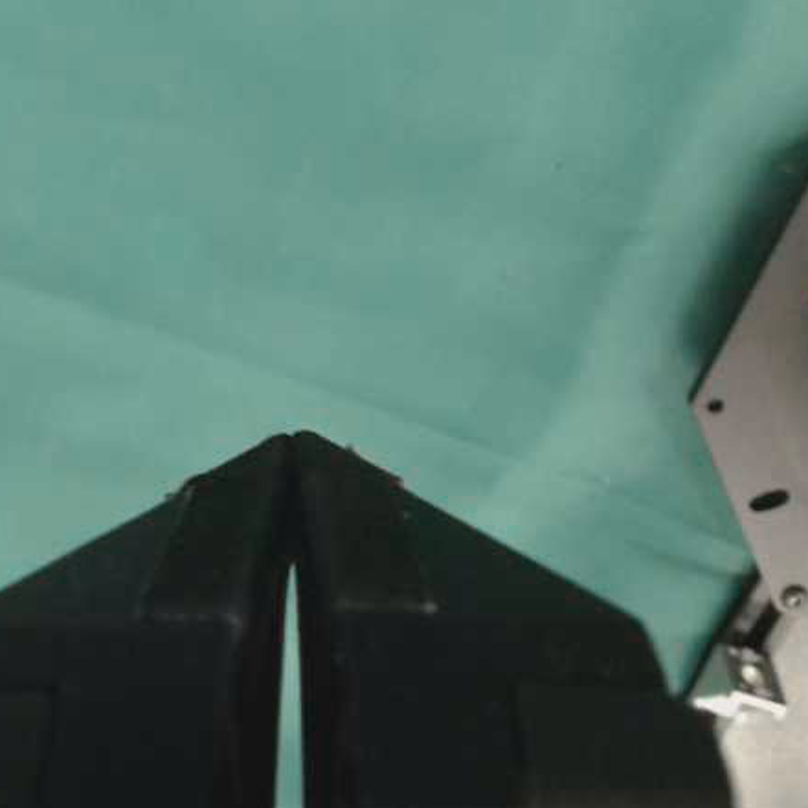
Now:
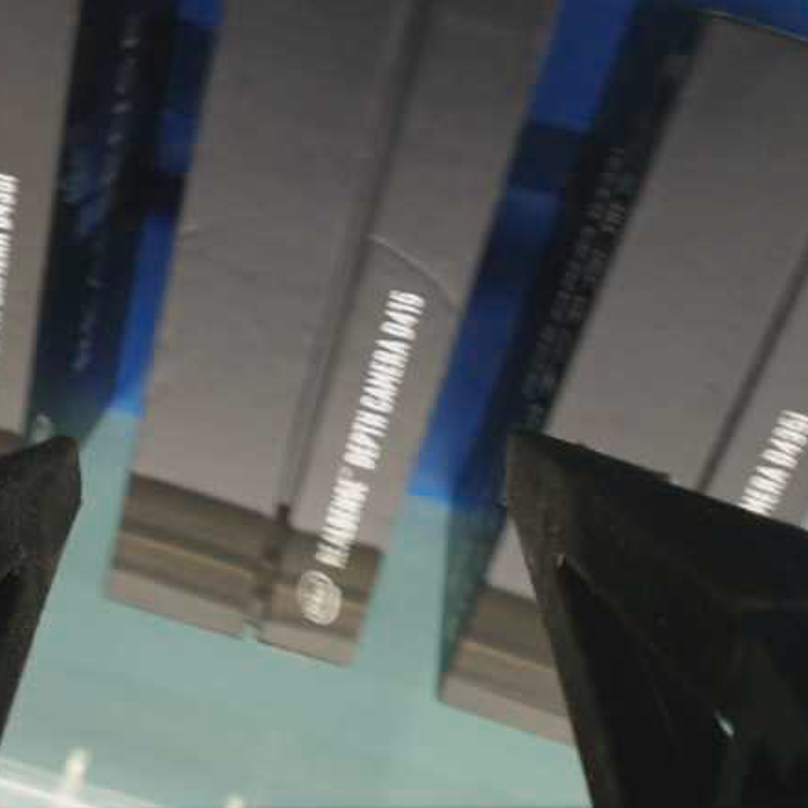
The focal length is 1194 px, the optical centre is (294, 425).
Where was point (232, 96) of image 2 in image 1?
out of view
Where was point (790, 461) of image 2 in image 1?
out of view
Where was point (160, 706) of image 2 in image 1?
out of view
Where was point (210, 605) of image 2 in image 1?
out of view
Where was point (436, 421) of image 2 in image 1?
out of view
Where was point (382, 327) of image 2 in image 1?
out of view
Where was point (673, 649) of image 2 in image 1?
on the gripper
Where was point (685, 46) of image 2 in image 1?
out of view
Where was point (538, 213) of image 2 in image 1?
out of view
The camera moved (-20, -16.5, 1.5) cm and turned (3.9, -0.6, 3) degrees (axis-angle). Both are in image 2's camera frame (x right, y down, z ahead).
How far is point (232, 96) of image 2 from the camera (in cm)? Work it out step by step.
In image 1: out of view, so can't triangulate
Estimated depth ≈ 20.8 cm
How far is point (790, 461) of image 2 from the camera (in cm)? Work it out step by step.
In image 1: out of view, so can't triangulate
Estimated depth ≈ 21.6 cm
